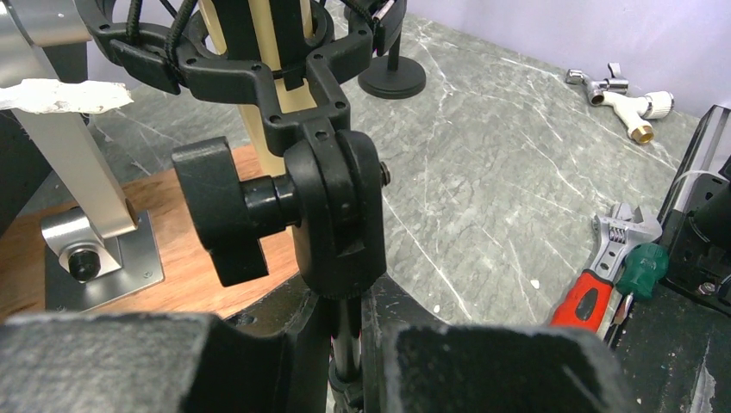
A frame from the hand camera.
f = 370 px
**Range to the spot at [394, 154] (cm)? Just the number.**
49.4

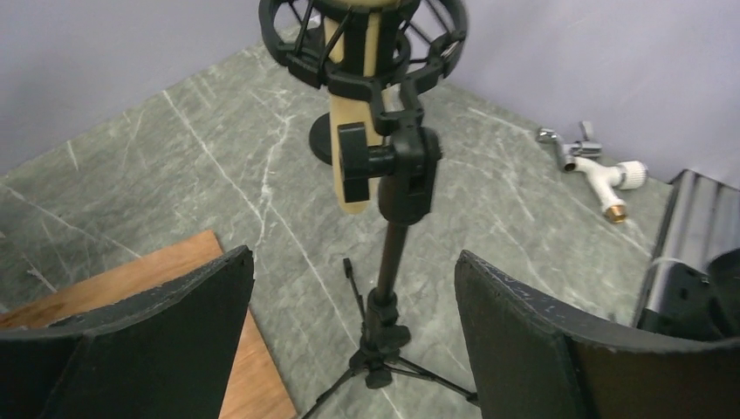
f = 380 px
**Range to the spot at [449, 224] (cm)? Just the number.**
46.6

